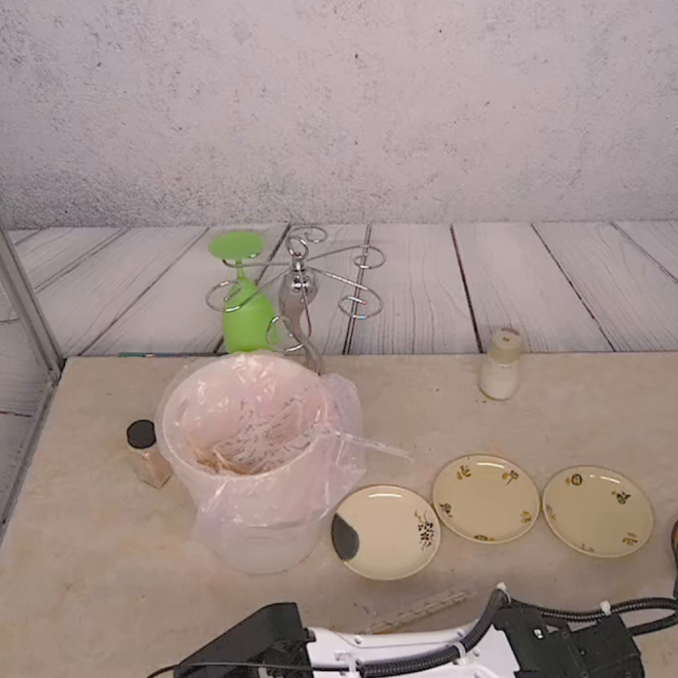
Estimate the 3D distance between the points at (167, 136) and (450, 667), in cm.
78.3
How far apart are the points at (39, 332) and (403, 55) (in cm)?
72.7
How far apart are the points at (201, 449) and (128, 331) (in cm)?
41.6
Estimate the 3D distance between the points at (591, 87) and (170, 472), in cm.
71.3
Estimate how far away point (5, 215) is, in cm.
105.8
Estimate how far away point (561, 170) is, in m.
1.01
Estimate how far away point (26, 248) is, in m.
1.10
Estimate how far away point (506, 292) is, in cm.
117.7
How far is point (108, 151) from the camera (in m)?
0.98
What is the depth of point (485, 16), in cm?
86.3
